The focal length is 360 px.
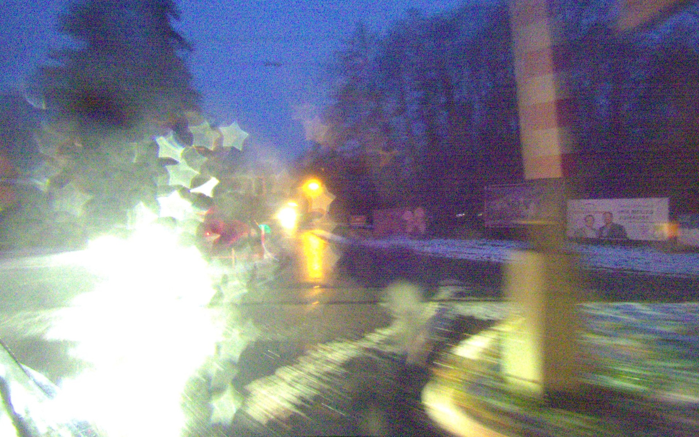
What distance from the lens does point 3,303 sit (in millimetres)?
7474

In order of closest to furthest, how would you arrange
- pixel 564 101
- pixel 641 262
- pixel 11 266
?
1. pixel 564 101
2. pixel 641 262
3. pixel 11 266

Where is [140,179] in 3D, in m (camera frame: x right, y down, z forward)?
(-14.14, -2.54, 25.20)

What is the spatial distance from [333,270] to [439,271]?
10.2ft

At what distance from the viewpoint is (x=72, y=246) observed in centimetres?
1985

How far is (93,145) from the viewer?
21086 millimetres

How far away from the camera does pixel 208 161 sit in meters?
25.2

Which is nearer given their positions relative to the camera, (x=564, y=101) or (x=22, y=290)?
(x=564, y=101)

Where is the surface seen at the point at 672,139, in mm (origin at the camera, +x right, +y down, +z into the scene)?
(14922, -3435, 16503)

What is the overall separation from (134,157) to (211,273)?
16.5 m

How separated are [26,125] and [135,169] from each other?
87.7ft

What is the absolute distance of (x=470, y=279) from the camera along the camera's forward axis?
8.87m

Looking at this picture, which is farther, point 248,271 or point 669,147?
point 669,147

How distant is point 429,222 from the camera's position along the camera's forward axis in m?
20.6

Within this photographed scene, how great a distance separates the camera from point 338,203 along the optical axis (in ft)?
191

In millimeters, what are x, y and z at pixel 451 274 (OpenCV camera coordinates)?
(2868, 1491, 9666)

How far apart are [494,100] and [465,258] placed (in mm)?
11221

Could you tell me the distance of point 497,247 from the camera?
51.9 feet

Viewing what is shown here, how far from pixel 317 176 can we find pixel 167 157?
31.8 m

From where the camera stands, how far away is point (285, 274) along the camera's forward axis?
34.2ft

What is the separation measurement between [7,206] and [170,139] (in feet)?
31.9

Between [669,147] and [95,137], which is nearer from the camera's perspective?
[669,147]

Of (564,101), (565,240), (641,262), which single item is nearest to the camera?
(564,101)
